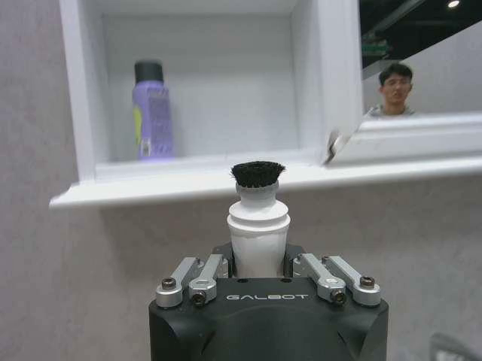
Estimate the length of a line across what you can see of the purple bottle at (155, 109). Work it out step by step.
Physical span: about 4.2 cm
Opposite edges: (133, 111), (169, 108)
Span in the image = sqrt((169 - 133)^2 + (111 - 108)^2) = 36 px
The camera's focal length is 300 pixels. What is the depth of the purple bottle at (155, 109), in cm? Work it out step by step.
Depth = focal length * physical span / span in the image = 300 * 4.2 / 36 = 35.0 cm
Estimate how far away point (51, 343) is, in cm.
41.9
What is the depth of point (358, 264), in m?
0.48
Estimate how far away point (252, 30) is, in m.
0.43
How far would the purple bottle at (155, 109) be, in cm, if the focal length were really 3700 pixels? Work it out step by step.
Depth = focal length * physical span / span in the image = 3700 * 4.2 / 36 = 431.7 cm
